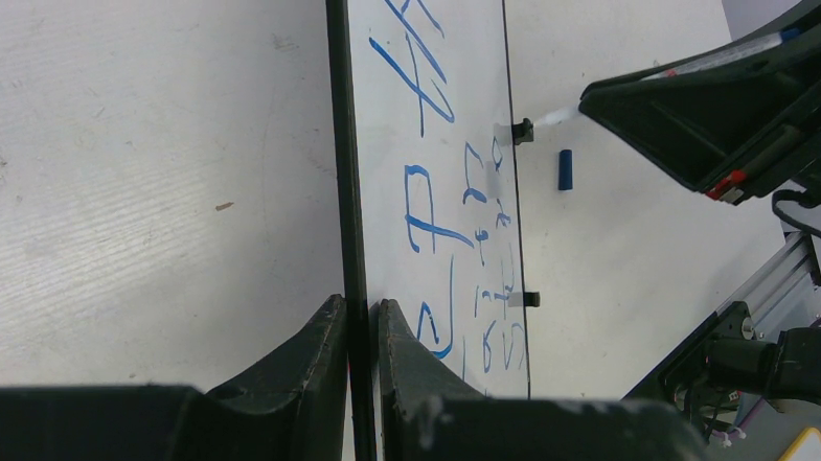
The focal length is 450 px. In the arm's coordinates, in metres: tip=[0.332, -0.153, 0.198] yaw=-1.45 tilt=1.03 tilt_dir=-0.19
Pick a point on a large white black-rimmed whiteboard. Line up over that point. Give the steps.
Large white black-rimmed whiteboard: pixel (429, 54)
Where the gripper would land: (250, 294)
Error right in the picture ≈ 0.048 m
Error up in the picture ≈ 0.113 m
Picture right, in the arm's axes = (cos(yaw), sin(yaw)) = (cos(-1.45), sin(-1.45)) = (0.121, -0.993)
Picture up, in the arm's axes = (-sin(yaw), cos(yaw)) = (0.993, 0.121)
Move = error right * picture right + error up * picture up = 0.048 * (0.121, -0.993) + 0.113 * (0.993, 0.121) = (0.118, -0.034) m
Target = tip + move = (0.332, -0.153) + (0.118, -0.034) = (0.450, -0.187) m
Length of the move = sqrt(0.118^2 + (-0.034)^2) = 0.123 m
Lined up already (within 0.02 m)? 0.123 >= 0.02, so no
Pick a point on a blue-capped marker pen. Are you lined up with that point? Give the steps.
Blue-capped marker pen: pixel (768, 42)
Where the gripper would land: (250, 294)
Error right in the picture ≈ 0.204 m
Error up in the picture ≈ 0.128 m
Picture right, in the arm's axes = (cos(yaw), sin(yaw)) = (cos(-1.45), sin(-1.45)) = (0.121, -0.993)
Picture up, in the arm's axes = (-sin(yaw), cos(yaw)) = (0.993, 0.121)
Move = error right * picture right + error up * picture up = 0.204 * (0.121, -0.993) + 0.128 * (0.993, 0.121) = (0.152, -0.187) m
Target = tip + move = (0.332, -0.153) + (0.152, -0.187) = (0.484, -0.340) m
Length of the move = sqrt(0.152^2 + (-0.187)^2) = 0.241 m
Lined up (within 0.02 m)? 0.241 >= 0.02, so no
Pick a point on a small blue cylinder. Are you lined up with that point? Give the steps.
Small blue cylinder: pixel (565, 171)
Where the gripper would land: (250, 294)
Error right in the picture ≈ 0.303 m
Error up in the picture ≈ 0.121 m
Picture right, in the arm's axes = (cos(yaw), sin(yaw)) = (cos(-1.45), sin(-1.45)) = (0.121, -0.993)
Picture up, in the arm's axes = (-sin(yaw), cos(yaw)) = (0.993, 0.121)
Move = error right * picture right + error up * picture up = 0.303 * (0.121, -0.993) + 0.121 * (0.993, 0.121) = (0.157, -0.286) m
Target = tip + move = (0.332, -0.153) + (0.157, -0.286) = (0.489, -0.439) m
Length of the move = sqrt(0.157^2 + (-0.286)^2) = 0.326 m
Lined up (within 0.02 m)? 0.326 >= 0.02, so no
